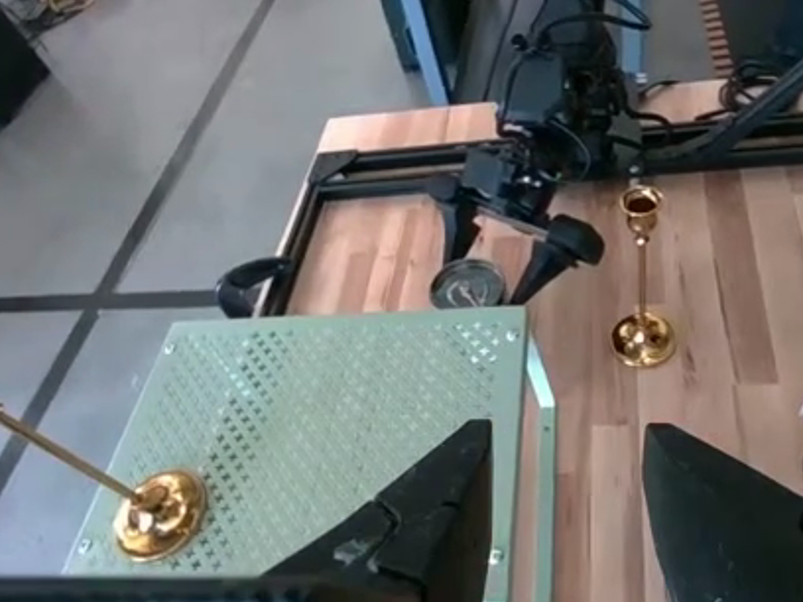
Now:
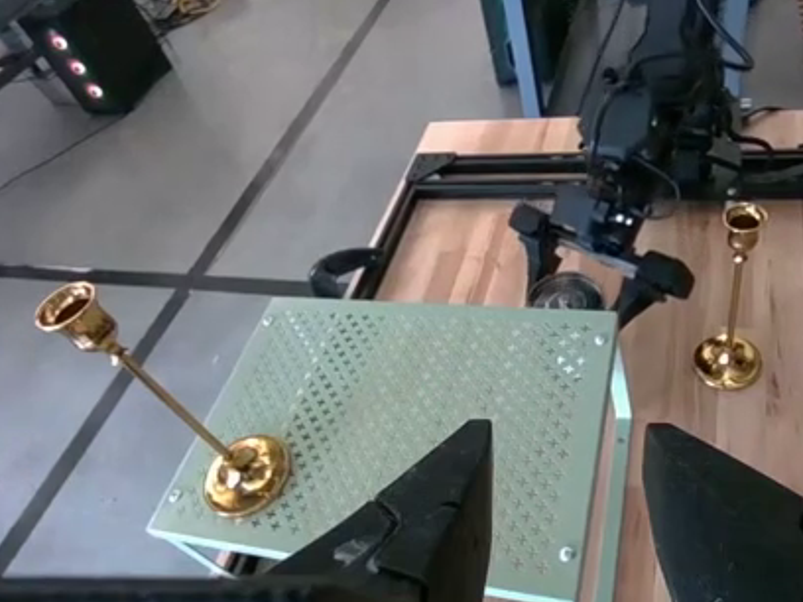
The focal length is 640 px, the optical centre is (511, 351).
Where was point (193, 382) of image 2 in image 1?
[110, 411]
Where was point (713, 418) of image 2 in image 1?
[634, 397]
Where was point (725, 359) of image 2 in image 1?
[640, 337]
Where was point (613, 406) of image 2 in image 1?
[533, 395]
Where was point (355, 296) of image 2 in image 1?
[265, 308]
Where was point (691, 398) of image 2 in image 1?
[612, 379]
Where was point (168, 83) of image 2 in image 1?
[48, 89]
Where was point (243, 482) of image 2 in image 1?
[156, 524]
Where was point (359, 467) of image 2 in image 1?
[278, 492]
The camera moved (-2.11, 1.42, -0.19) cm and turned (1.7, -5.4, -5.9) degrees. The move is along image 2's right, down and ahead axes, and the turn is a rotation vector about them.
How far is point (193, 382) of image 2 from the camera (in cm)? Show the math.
Same point in image 1: (110, 411)
Lens distortion: small
Corrected for the turn = (110, 411) rotated by (-1.7, 5.4, 5.9) degrees = (184, 390)
Parallax in x = 184 - 193 = -9 px, too small to triangulate
Depth ~ 190.7 cm
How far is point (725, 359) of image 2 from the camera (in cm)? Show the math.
Same point in image 1: (640, 337)
Lens distortion: small
Corrected for the turn = (640, 337) rotated by (-1.7, 5.4, 5.9) degrees = (704, 373)
Parallax in x = 704 - 725 = -21 px
Pixels from centre = 704 - 511 = 193 px
Depth = (focal length * move right - pixels from centre * move ahead) / parallax = (640 * (-2.11) - 193 * (-0.19)) / (-21) = (-1350.4 - (-36.67)) / (-21) = -1313.73 / (-21) = 62.6 cm
